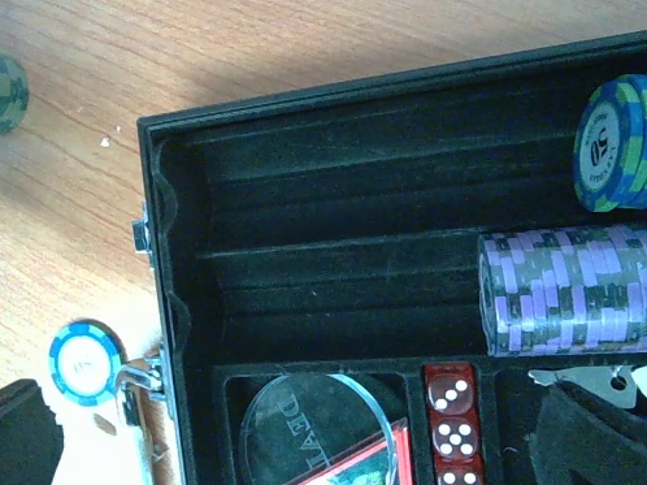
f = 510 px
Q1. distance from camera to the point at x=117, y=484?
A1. about 23.6 centimeters

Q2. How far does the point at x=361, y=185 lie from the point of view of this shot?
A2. about 19.4 centimeters

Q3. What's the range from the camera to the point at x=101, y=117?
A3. about 22.2 centimeters

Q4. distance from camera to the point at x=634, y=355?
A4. about 17.3 centimeters

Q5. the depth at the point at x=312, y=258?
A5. about 19.4 centimeters

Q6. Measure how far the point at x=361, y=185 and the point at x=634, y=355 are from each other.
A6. about 10.7 centimeters

